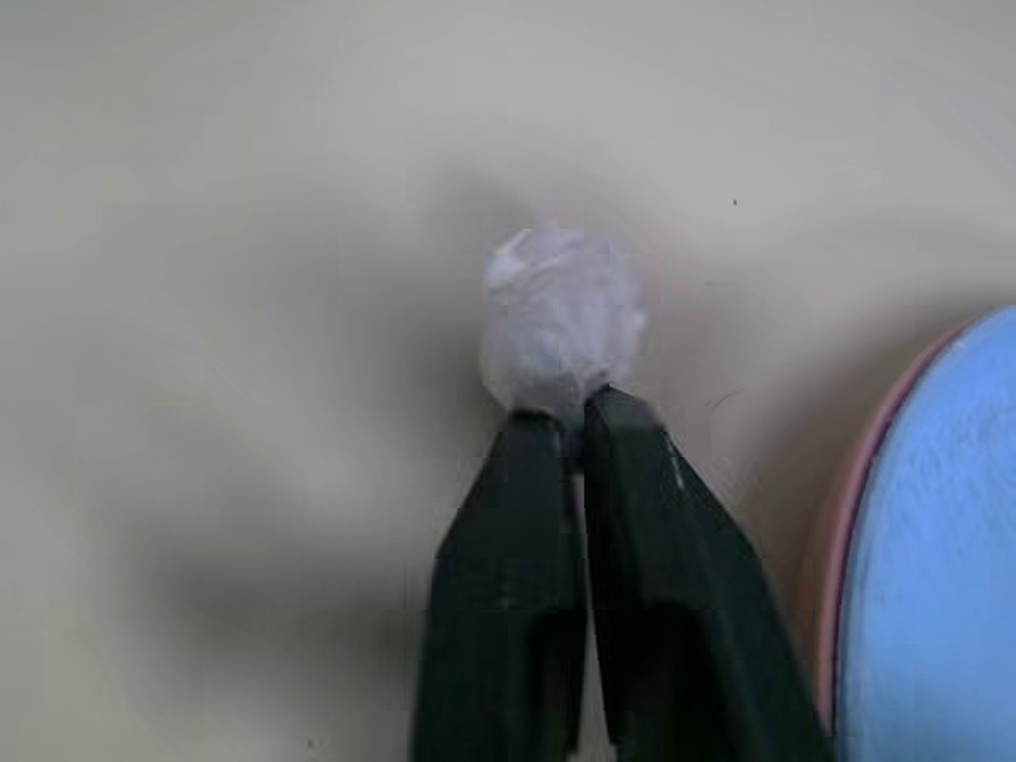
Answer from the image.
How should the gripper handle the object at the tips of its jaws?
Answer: It should close gently and lift slowly, as the object looks soft and crumpled and could be squashed.
i wonder if the small white wad at (558, 315) is wider than 0.05 m
Answer: no
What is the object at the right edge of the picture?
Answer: It is a partly visible object with a curved edge, a blue top and a pinkish rim.
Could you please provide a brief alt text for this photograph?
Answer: Dark gripper jaws at a crumpled white wad
